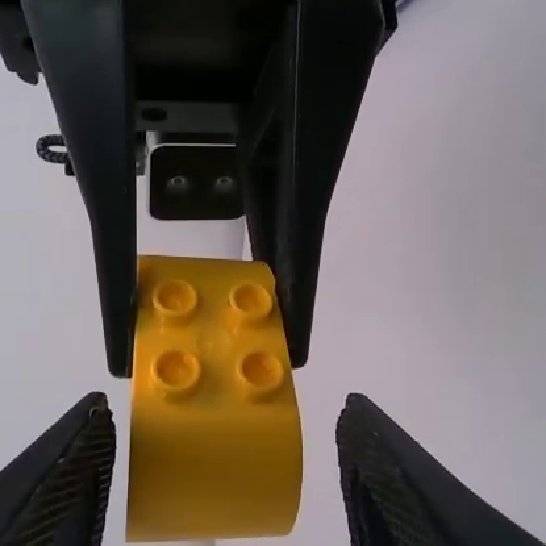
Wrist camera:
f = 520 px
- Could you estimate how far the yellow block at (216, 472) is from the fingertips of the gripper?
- 0.9 cm
